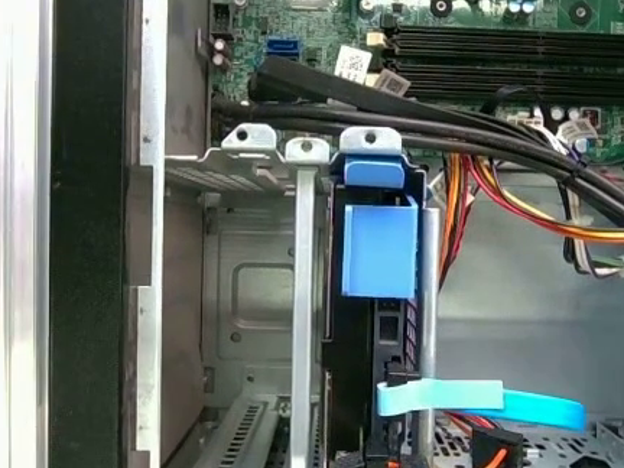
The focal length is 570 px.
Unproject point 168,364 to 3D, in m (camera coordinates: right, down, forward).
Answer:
(-0.060, 0.055, 0.242)

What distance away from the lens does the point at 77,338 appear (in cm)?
14.8

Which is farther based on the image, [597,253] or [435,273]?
[597,253]

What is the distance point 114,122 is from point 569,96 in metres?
0.236

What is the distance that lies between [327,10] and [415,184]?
0.165m

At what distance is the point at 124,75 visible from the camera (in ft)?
0.484

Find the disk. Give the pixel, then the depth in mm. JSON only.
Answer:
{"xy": [357, 360], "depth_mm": 166}

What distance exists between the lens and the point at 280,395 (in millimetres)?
315

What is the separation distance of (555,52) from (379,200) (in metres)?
0.186

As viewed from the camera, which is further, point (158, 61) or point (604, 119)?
point (604, 119)

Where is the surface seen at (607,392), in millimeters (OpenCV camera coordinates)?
(169, 90, 312)

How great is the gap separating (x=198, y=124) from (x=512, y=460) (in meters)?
0.210

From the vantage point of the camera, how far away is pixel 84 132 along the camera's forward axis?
0.484 ft

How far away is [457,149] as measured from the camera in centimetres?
23.4

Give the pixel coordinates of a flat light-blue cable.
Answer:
(478, 402)

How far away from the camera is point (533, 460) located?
273 millimetres

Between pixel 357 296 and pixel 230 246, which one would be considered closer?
pixel 357 296

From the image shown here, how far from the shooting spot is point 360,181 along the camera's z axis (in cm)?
15.8

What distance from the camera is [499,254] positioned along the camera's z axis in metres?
0.316
